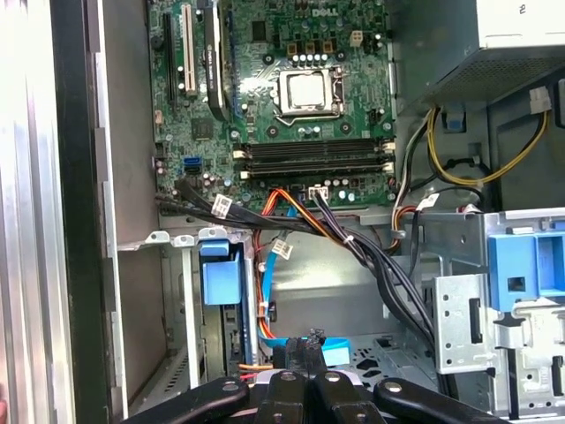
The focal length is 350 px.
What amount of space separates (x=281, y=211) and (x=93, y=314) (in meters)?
0.20

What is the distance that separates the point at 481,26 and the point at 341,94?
154 millimetres

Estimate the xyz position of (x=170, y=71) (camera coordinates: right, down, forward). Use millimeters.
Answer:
(-112, -145, 348)

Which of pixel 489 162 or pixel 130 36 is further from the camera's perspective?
pixel 489 162

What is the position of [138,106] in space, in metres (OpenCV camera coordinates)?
(-0.131, -0.100, 0.316)

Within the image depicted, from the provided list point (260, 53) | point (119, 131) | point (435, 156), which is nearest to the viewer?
point (119, 131)

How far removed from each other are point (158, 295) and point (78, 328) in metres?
0.15

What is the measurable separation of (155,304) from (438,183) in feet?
1.03

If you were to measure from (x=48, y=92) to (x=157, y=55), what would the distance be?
12.7 centimetres

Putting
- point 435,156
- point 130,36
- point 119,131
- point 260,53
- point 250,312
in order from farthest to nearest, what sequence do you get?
1. point 260,53
2. point 435,156
3. point 130,36
4. point 119,131
5. point 250,312

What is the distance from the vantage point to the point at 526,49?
0.23 meters

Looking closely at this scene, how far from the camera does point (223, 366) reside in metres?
0.22

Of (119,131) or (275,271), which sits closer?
(119,131)

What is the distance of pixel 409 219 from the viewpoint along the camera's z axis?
32.3 centimetres

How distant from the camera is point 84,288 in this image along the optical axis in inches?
7.74

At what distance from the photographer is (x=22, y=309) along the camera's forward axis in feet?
1.20

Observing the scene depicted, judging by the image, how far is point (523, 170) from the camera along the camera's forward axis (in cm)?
32.2

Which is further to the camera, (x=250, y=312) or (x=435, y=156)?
(x=435, y=156)

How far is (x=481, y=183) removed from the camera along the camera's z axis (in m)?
0.32

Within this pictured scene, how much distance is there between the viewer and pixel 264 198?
357 millimetres

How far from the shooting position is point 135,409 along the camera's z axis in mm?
241

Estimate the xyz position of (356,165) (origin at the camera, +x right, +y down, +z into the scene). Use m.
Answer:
(0.074, -0.051, 0.352)

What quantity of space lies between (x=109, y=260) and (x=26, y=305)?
0.813 ft
